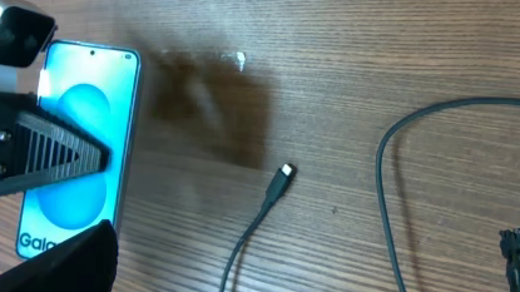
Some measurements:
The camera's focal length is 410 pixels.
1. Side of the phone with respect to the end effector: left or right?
left
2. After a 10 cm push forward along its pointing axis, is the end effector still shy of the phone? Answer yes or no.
yes
